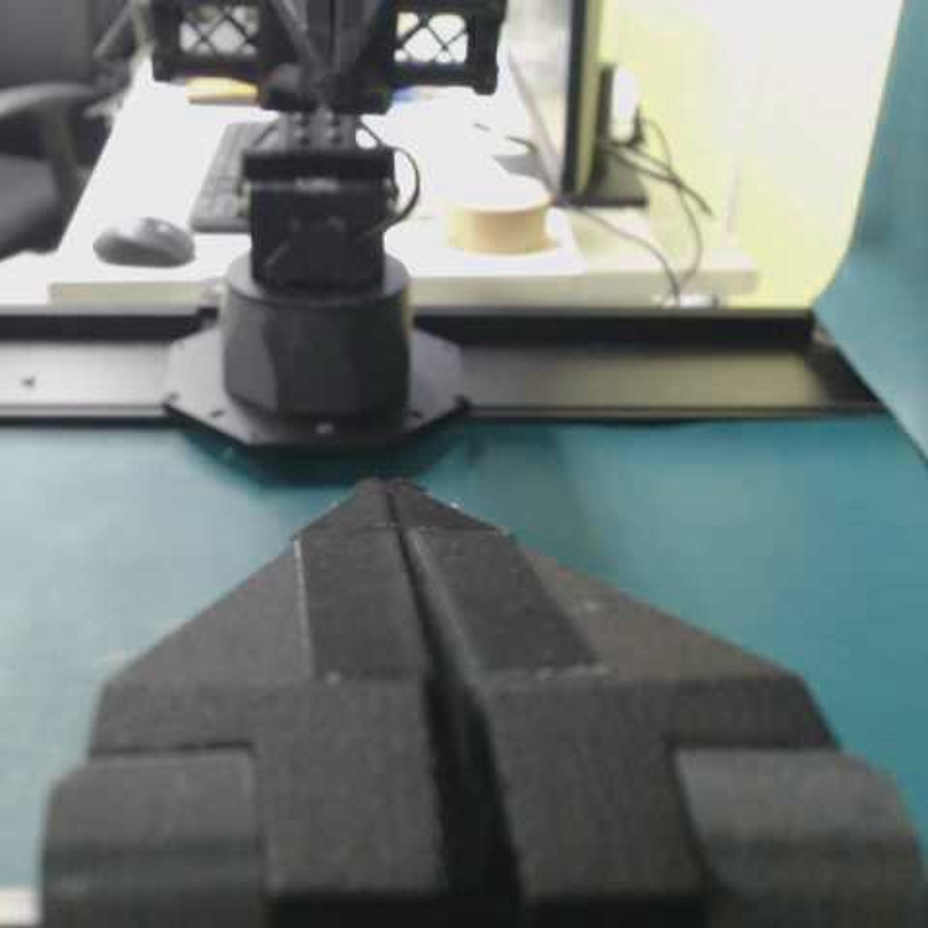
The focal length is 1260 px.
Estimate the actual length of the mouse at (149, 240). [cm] 8.0
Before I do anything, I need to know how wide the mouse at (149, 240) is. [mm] 39
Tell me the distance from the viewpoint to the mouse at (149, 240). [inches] 38.8
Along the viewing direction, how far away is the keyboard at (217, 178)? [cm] 115.6
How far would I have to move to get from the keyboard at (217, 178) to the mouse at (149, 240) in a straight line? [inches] 7.8
